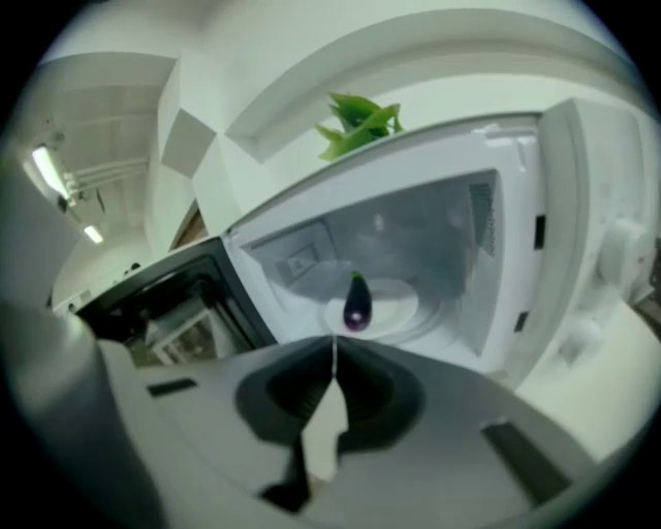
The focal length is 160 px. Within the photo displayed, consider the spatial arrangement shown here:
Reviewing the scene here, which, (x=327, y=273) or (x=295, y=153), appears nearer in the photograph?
(x=327, y=273)

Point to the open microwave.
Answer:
(562, 185)

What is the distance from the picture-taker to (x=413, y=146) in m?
0.07

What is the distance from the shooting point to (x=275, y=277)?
265 mm

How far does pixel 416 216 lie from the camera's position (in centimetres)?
32.2

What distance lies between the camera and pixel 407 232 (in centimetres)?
34.9

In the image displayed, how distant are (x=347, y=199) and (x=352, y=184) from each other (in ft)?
0.04

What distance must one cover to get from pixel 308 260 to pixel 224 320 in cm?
22.0

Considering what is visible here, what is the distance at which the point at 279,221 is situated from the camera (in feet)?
0.48

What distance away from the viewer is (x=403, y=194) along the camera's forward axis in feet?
1.05

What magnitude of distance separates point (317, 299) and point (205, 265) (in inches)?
8.84

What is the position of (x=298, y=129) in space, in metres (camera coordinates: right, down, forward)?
(-0.143, -0.530, 0.507)

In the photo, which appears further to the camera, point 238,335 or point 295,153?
point 295,153

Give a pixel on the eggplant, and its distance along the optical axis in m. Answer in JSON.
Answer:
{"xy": [356, 308], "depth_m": 0.207}

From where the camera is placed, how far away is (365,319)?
0.20 metres

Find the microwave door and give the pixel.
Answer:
(170,310)

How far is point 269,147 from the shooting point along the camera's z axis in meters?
0.59

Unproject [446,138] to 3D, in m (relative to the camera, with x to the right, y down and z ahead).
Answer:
(0.065, -0.072, 0.065)

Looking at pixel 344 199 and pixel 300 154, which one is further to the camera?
pixel 300 154

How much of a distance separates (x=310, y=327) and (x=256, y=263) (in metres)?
0.14
